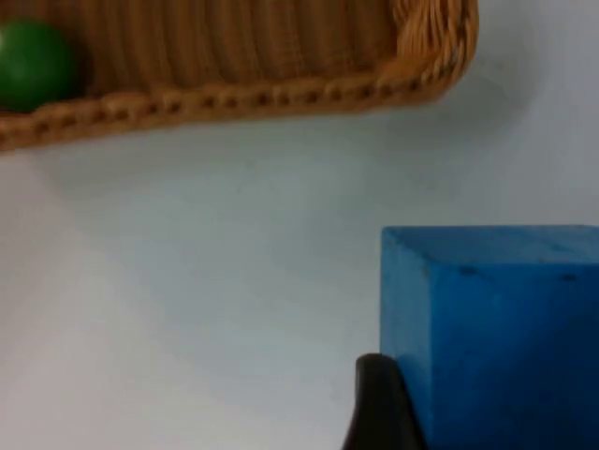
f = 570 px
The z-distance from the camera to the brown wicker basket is 31.0 cm.
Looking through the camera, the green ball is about 27.4 cm away.
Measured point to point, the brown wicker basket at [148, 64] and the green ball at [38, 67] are 5.7 cm apart.
